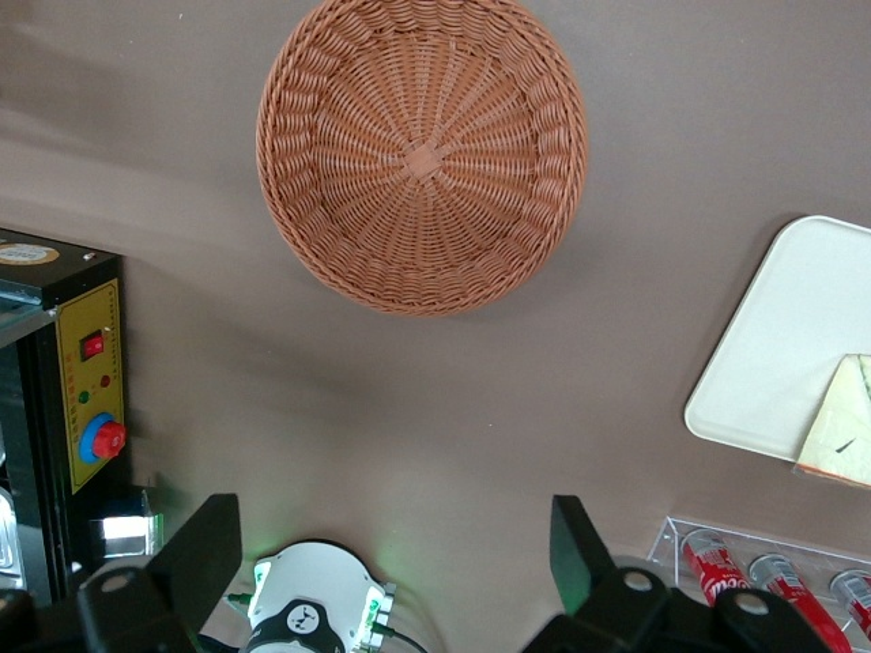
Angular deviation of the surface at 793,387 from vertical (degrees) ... 89
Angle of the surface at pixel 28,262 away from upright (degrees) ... 1
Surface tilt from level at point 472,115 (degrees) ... 1
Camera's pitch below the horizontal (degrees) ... 67
